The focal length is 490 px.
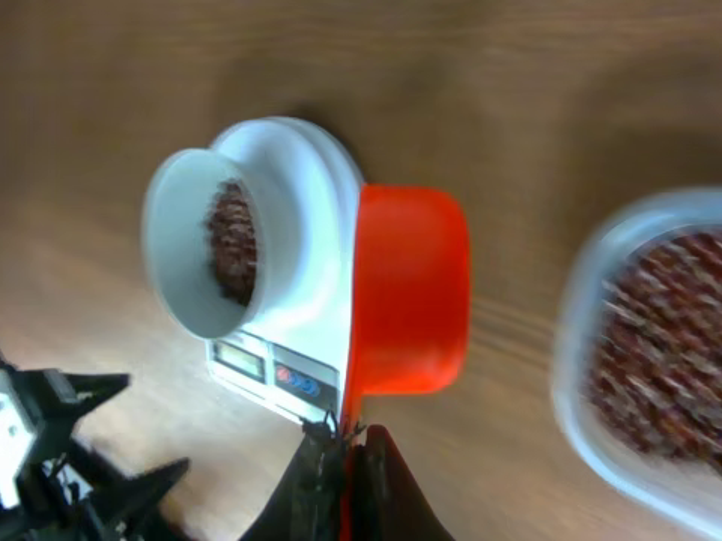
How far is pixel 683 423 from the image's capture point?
0.183m

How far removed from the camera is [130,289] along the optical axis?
529 millimetres

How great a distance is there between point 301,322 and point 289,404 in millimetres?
78

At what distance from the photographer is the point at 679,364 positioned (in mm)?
180

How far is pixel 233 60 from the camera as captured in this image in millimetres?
389

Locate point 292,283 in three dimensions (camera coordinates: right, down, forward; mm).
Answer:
(-44, 8, 310)

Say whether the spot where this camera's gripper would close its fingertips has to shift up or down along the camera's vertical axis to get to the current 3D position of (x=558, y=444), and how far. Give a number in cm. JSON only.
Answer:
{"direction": "down", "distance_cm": 6.3}

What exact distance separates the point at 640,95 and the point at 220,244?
272 mm

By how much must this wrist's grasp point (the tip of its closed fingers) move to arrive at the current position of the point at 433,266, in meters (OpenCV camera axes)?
(0.019, -0.036, 0.023)

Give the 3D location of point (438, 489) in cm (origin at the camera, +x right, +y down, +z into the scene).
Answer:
(5.1, 14.6, 32.5)

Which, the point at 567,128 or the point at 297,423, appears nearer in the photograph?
the point at 567,128

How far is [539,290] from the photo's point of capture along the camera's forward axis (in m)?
0.270

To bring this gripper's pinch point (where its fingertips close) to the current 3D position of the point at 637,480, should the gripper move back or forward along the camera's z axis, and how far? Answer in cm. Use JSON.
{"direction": "forward", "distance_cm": 9.1}

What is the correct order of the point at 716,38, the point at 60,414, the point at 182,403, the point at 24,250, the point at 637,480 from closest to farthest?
the point at 637,480, the point at 716,38, the point at 60,414, the point at 182,403, the point at 24,250

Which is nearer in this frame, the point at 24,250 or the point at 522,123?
the point at 522,123

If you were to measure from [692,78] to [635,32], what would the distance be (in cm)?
3.4

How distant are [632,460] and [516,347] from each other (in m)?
0.097

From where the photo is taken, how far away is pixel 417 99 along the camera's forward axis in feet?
0.982

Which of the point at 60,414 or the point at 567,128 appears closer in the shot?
the point at 567,128

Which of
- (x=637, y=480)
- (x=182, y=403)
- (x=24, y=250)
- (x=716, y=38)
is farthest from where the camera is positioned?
(x=24, y=250)

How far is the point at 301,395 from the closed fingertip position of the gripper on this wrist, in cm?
28.1

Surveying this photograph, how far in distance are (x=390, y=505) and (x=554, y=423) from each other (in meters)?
0.243

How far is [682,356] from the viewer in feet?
0.586

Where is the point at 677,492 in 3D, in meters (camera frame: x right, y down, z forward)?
(0.118, 0.083, 0.181)

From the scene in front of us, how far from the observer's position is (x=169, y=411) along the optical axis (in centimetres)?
51.2

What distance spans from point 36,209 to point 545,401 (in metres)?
0.674

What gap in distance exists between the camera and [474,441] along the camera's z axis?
0.305m
